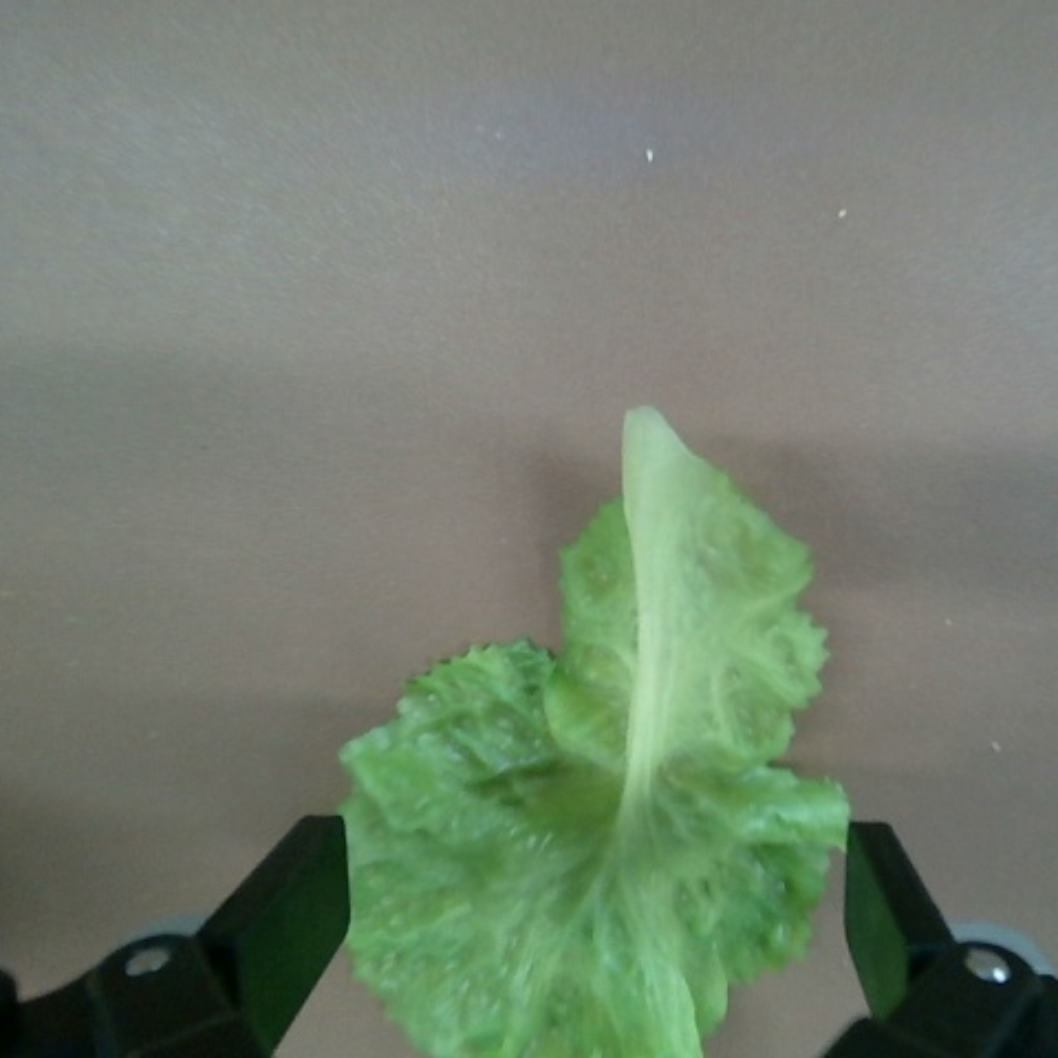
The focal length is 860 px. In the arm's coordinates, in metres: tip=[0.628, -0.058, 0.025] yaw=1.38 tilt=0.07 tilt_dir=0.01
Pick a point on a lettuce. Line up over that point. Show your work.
Lettuce: pixel (583, 849)
Going straight down, the gripper lands at: (606, 805)
Gap right in the image ≈ -0.005 m
Gap up in the image ≈ -0.010 m
Image right, in the arm's axes = (cos(yaw), sin(yaw)) = (cos(1.38), sin(1.38)) = (0.190, 0.982)
Image up, in the arm's axes = (-sin(yaw), cos(yaw)) = (-0.982, 0.190)
Move = gap right × image right + gap up × image up = -0.005 × (0.190, 0.982) + (-0.010) × (-0.982, 0.190) = (0.009, -0.007) m
New position = tip + move = (0.628, -0.058) + (0.009, -0.007) = (0.637, -0.065) m
Distance to move = √(0.009² + (-0.007)²) = 0.011 m
Lined up already (within 0.02 m)? 0.011 < 0.02, so yes
